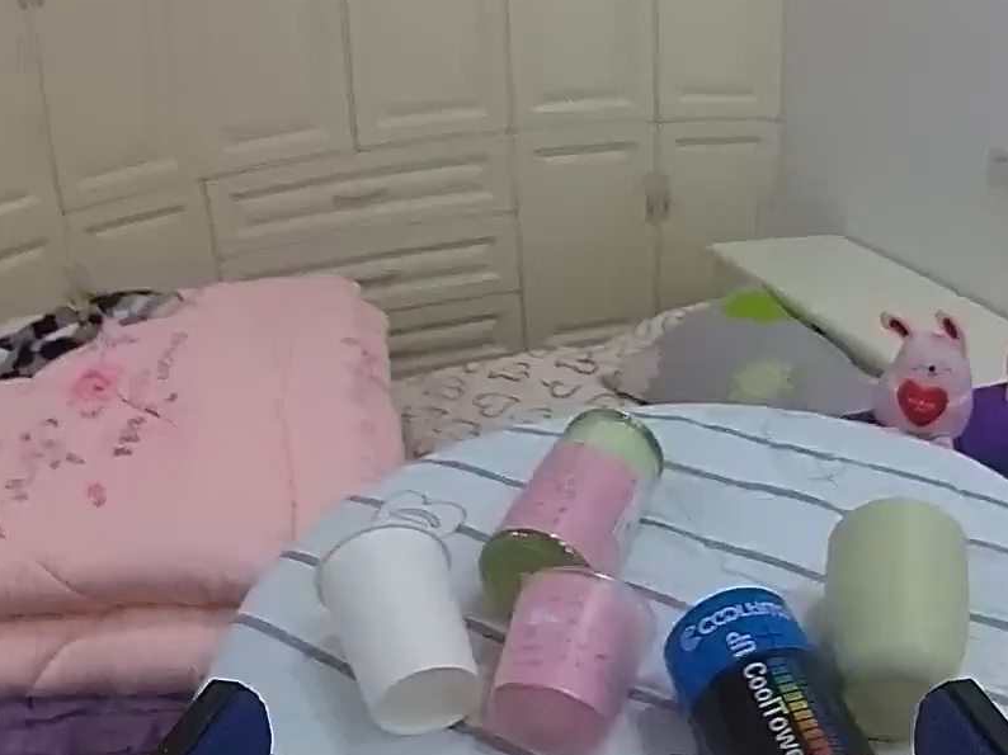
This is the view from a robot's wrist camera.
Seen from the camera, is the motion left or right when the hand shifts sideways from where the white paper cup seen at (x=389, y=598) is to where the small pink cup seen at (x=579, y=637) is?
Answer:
right
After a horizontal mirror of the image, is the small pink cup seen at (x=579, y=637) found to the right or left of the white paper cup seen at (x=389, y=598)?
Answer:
left
